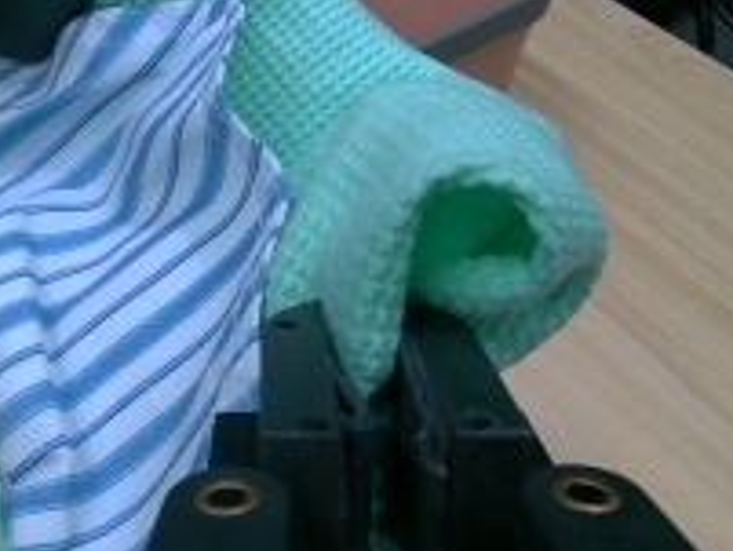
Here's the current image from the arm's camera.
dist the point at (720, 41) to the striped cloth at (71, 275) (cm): 185.7
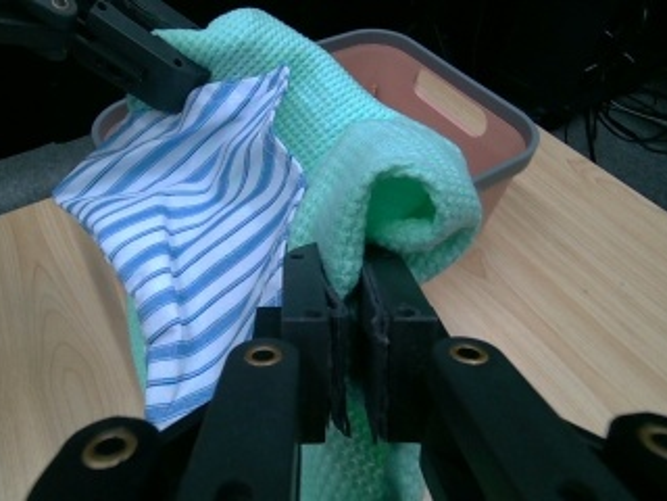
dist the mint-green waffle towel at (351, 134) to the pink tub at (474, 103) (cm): 27.7
